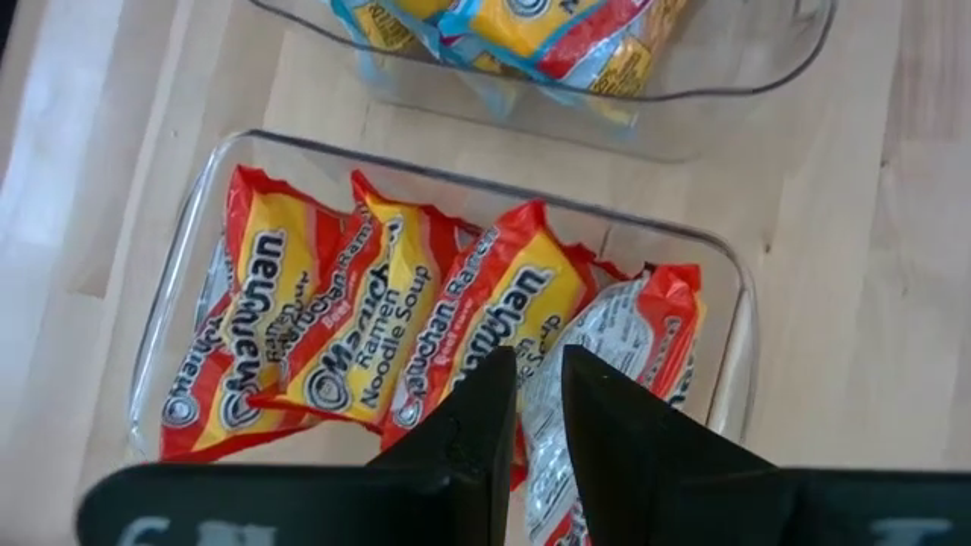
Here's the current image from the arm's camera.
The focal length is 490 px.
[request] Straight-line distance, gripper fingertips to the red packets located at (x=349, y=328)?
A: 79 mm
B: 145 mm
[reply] B
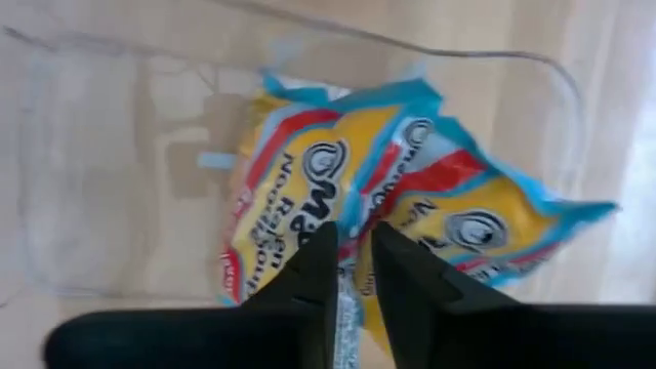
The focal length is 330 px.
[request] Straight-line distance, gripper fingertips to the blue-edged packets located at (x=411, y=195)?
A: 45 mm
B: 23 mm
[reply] A
